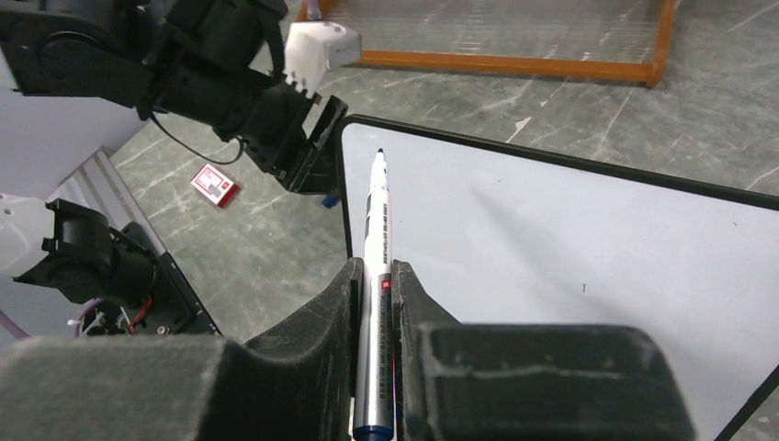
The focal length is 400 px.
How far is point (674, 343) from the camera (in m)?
0.24
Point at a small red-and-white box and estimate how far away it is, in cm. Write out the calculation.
Position in the image: (218, 187)
Endpoints: (206, 197), (223, 173)
Apparent size = √((223 - 206)² + (197 - 173)²) = 29 px
Actual size ≈ 3.9 cm
Depth = focal length · actual size / apparent size = 400 · 3.9 / 29 = 53.8 cm
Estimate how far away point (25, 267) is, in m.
0.37
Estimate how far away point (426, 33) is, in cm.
56.5
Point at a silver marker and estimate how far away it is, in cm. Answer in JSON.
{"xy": [374, 397], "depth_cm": 10.4}
